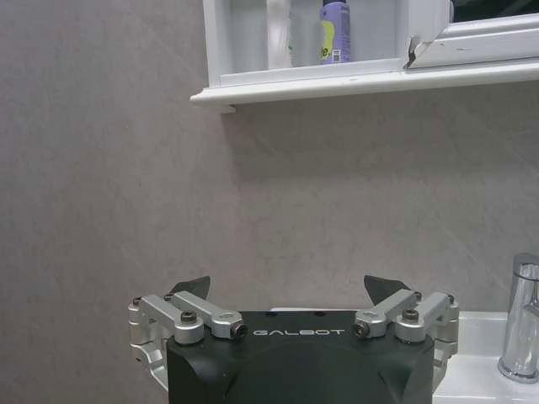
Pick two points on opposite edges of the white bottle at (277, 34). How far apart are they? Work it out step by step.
Physical span ≈ 3.3 cm
Edge pixels: (267, 34), (289, 34)
Apparent span = 289 - 267 = 22 px
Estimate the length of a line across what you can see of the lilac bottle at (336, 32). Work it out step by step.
Physical span ≈ 4.0 cm
Edge pixels: (322, 32), (349, 32)
Apparent span = 349 - 322 = 27 px
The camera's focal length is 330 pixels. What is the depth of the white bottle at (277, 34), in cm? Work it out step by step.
Depth = focal length * physical span / apparent span = 330 * 3.3 / 22 = 49.5 cm
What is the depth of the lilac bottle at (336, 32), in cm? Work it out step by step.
Depth = focal length * physical span / apparent span = 330 * 4.0 / 27 = 48.9 cm
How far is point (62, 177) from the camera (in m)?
0.66
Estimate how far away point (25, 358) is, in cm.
74.9
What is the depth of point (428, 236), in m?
0.55
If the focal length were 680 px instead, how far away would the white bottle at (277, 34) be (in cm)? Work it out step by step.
Depth = focal length * physical span / apparent span = 680 * 3.3 / 22 = 102.0 cm
